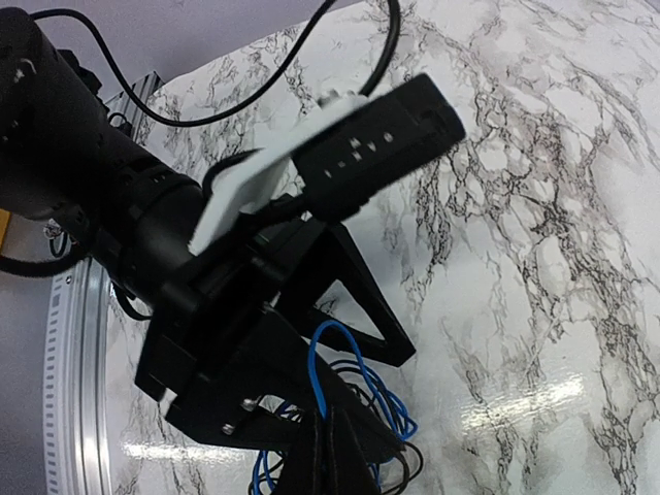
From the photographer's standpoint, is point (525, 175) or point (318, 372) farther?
point (525, 175)

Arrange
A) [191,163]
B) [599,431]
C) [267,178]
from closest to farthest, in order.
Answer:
[267,178], [599,431], [191,163]

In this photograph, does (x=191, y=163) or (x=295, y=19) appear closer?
(x=191, y=163)

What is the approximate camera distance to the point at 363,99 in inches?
3.67

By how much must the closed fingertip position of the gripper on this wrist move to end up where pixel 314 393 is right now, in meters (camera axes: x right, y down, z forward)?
(-0.003, -0.007, 0.008)

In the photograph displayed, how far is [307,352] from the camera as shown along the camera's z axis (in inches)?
4.21

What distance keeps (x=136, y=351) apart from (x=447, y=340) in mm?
248

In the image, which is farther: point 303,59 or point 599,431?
point 303,59

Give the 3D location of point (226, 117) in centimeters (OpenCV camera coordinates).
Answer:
(-10.0, -13.4, 34.9)

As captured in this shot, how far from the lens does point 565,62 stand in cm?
24.8

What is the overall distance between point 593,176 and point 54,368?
21.23 inches

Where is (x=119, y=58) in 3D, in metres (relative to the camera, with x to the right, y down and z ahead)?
(-0.324, -0.299, 0.453)

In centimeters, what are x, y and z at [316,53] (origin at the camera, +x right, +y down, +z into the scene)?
(-0.6, -21.2, 35.6)

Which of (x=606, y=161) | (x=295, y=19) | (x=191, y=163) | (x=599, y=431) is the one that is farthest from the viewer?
(x=295, y=19)

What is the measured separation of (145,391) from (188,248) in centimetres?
5.9

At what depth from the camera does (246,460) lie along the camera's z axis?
205mm

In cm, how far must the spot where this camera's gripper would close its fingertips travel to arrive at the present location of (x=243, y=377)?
2.8

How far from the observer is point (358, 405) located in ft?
0.37

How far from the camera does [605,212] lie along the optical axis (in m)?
0.19

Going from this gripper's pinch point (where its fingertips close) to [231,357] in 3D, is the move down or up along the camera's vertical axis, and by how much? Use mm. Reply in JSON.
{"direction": "up", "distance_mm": 19}

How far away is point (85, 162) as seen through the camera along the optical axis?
0.342ft

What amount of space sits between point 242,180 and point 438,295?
15.4 cm

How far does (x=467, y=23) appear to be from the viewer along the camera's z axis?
1.003 ft

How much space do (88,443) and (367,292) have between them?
30.5 centimetres

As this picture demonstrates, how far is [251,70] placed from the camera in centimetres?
38.3

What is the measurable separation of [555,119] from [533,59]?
0.08 metres

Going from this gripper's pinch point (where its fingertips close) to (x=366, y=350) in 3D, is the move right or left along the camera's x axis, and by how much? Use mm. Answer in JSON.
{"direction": "right", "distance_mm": 23}
